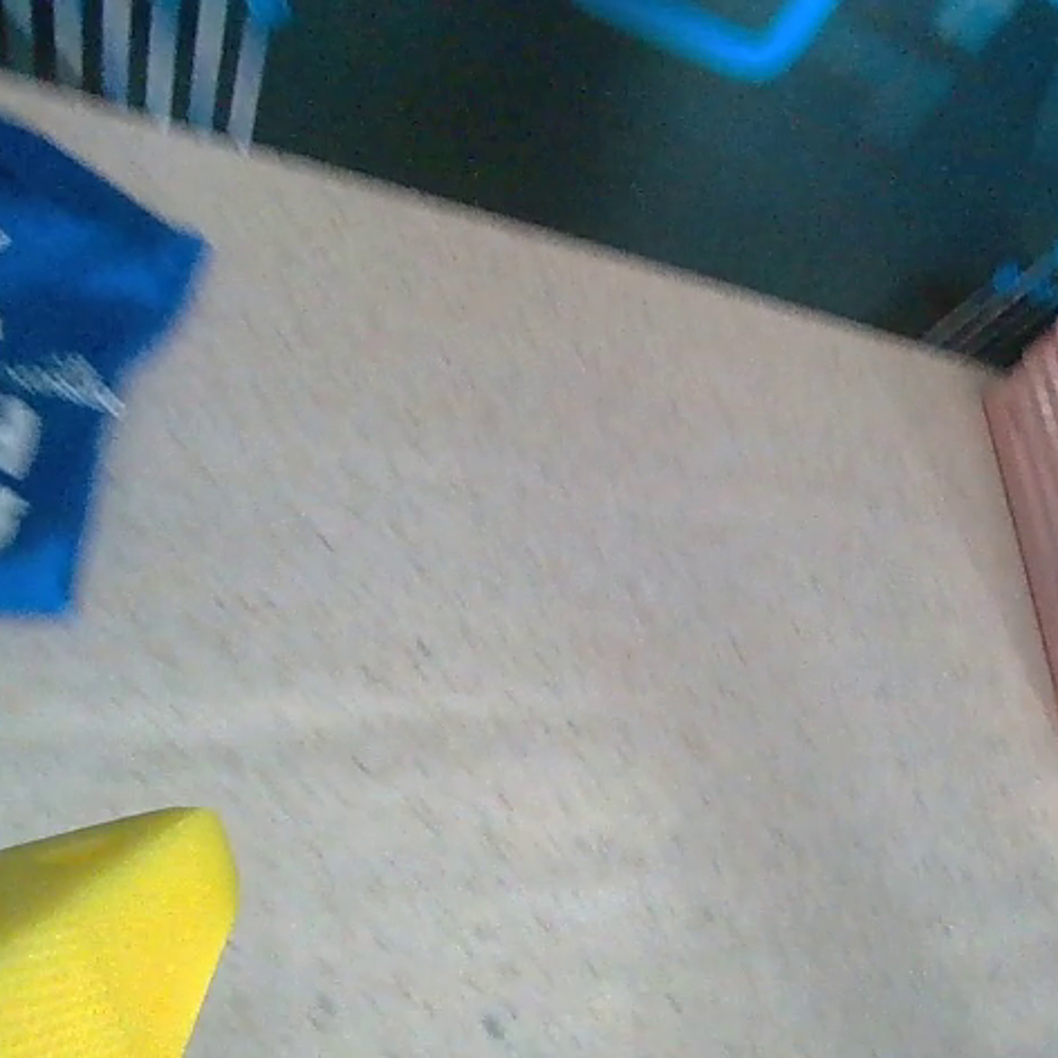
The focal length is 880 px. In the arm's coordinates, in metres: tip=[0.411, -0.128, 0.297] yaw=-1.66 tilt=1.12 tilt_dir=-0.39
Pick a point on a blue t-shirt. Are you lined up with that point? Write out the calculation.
Blue t-shirt: at (21, 427)
Where the gripper would land if it went straight down: (247, 1005)
Gap right in the picture ~ -0.125 m
Gap up in the picture ~ 0.176 m
Picture right, in the arm's axes = (cos(yaw), sin(yaw)) = (cos(-1.66), sin(-1.66)) = (-0.089, -0.996)
Picture up, in the arm's axes = (-sin(yaw), cos(yaw)) = (0.996, -0.089)
Move = gap right * picture right + gap up * picture up = -0.125 * (-0.089, -0.996) + 0.176 * (0.996, -0.089) = (0.186, 0.109) m
Goal = tip + move = (0.411, -0.128) + (0.186, 0.109) = (0.597, -0.019) m
Distance to move = sqrt(0.186**2 + 0.109**2) = 0.216 m
Lined up (within 0.02 m)? 0.216 >= 0.02, so no
